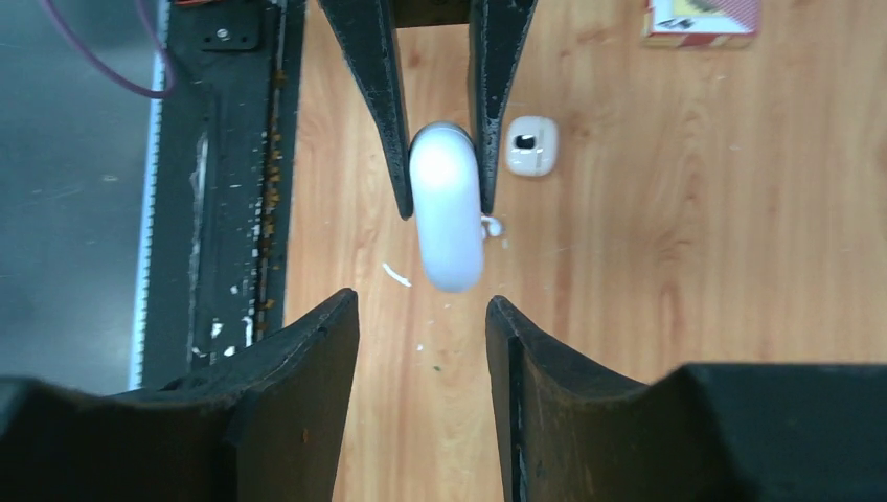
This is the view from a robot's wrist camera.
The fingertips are 275mm off the table.
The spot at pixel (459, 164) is 279mm above the table.
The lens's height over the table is 422mm.
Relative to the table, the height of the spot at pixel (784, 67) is 0mm.
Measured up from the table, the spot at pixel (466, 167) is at 277mm.
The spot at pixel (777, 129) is 0mm above the table.
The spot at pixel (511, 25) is 294mm above the table.
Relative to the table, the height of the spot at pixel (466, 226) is 269mm.
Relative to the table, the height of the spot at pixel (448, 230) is 270mm.
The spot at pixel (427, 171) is 280mm above the table.
